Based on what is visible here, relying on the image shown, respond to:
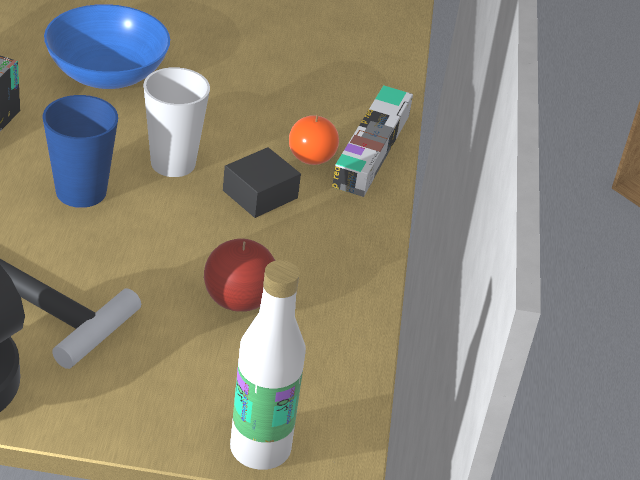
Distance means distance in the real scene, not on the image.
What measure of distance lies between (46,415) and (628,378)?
169.3 cm

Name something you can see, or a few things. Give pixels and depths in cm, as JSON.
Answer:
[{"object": "bowl", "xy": [107, 44], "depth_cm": 178.8}, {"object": "hammer", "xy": [75, 315], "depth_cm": 138.6}]

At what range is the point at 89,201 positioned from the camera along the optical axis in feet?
5.071

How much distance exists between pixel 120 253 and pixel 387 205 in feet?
1.082

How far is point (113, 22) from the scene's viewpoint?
1788 millimetres

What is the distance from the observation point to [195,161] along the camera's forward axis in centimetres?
161.9

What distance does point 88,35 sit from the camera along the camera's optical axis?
1781 mm

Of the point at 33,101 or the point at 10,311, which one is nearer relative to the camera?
the point at 10,311

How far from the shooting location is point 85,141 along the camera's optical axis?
1.474 m

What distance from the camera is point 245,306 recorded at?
1.418 meters

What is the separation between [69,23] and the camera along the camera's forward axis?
5.785ft

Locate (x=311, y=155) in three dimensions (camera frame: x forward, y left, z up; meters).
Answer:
(1.626, 0.010, 0.102)

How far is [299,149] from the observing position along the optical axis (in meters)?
1.627

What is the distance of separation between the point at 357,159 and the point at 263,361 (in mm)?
475

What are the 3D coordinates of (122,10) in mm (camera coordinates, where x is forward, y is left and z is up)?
(1783, 262, 305)

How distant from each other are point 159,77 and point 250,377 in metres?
0.498

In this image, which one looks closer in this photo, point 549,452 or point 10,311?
point 10,311

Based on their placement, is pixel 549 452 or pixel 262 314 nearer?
pixel 262 314
